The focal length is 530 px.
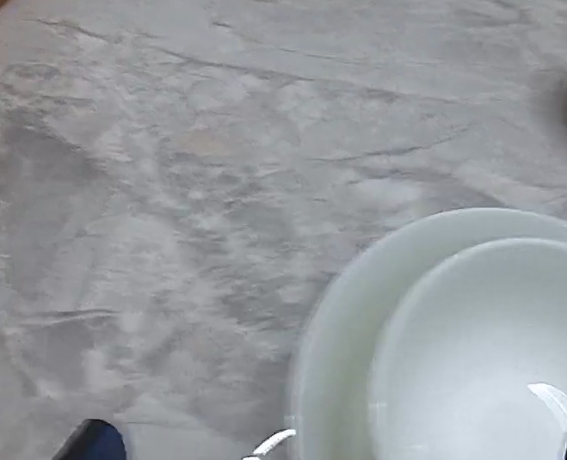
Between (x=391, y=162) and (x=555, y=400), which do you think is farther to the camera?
(x=391, y=162)

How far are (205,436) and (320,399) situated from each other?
2.57 inches

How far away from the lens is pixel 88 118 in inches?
12.03

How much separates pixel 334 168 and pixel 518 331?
0.429 feet

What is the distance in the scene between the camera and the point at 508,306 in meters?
0.174

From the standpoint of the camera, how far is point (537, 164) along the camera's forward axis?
275 mm

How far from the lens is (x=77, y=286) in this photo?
232mm

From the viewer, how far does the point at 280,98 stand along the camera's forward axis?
305 millimetres

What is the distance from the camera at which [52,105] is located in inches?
12.51

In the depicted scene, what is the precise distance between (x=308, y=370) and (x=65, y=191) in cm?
18.2

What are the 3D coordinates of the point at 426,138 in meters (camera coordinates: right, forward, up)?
(0.078, 0.284, 0.052)

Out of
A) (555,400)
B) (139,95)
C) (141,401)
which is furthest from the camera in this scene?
(139,95)

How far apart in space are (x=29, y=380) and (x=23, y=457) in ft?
0.111

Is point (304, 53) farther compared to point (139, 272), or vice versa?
point (304, 53)

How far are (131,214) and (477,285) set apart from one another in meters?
0.167

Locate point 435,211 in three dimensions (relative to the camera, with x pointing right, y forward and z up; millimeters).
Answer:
(74, 254, 10)

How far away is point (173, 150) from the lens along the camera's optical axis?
283mm

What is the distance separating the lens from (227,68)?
12.79 inches

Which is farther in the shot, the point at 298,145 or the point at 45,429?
the point at 298,145

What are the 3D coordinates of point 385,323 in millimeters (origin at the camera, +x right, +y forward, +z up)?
(32, 163, -29)

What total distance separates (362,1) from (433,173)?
183 mm

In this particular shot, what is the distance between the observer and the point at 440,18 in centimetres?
36.6

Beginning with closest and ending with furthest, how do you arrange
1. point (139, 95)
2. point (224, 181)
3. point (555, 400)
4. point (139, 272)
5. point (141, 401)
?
point (555, 400) → point (141, 401) → point (139, 272) → point (224, 181) → point (139, 95)
